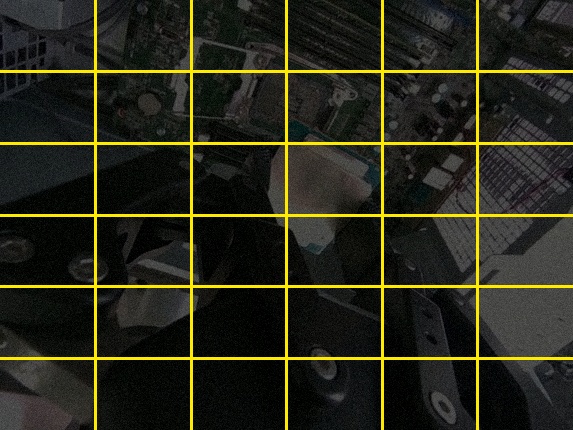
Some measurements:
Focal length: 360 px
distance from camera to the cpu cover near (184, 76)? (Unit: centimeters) 25.9 cm
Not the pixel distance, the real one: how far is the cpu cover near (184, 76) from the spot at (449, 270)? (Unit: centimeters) 25.5 cm
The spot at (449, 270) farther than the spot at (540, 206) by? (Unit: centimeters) 5.8 cm
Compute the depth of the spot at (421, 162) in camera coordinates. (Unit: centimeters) 33.7 cm
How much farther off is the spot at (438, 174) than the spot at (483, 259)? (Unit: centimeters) 5.9 cm
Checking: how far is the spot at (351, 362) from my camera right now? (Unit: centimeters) 7.3 cm
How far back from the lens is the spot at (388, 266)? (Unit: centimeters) 11.8 cm
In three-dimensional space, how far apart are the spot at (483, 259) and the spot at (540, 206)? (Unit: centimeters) 5.3 cm
